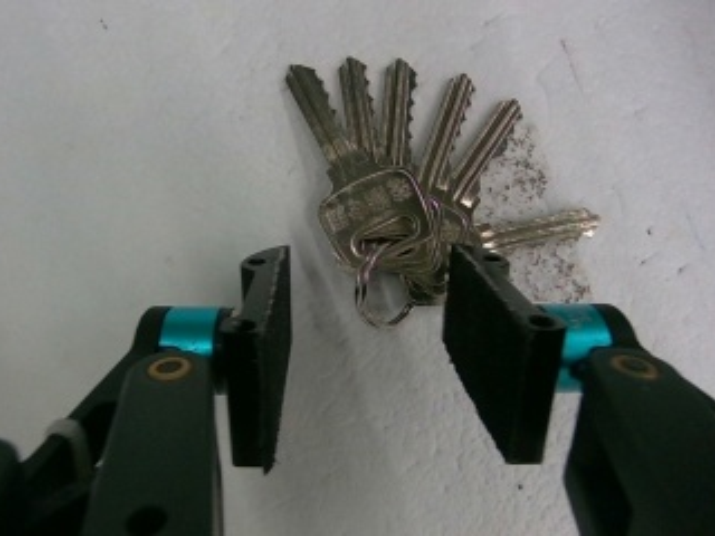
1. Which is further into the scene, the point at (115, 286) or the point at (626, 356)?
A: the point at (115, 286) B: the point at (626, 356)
A
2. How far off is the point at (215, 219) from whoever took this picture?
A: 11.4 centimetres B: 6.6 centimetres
A
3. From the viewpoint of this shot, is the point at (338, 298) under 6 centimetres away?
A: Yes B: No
B
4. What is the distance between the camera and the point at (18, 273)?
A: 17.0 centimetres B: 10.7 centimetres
B
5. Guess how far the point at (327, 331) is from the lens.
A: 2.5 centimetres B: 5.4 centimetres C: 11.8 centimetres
C
